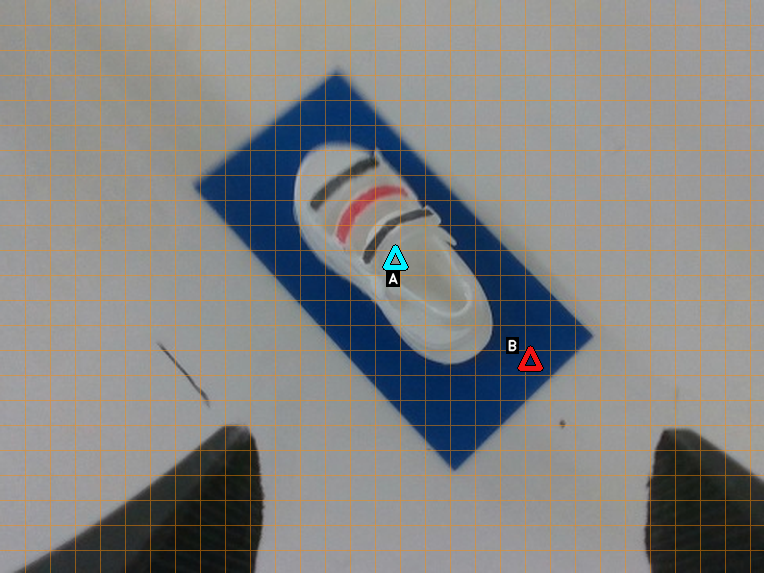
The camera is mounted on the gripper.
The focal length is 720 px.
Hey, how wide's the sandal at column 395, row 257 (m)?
0.052 m, roughly.
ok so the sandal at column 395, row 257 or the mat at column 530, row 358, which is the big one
That's the mat.
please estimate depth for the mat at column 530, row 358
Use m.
0.370 m.
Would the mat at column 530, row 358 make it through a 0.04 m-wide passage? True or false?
False.
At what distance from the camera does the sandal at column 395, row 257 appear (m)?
0.332 m.
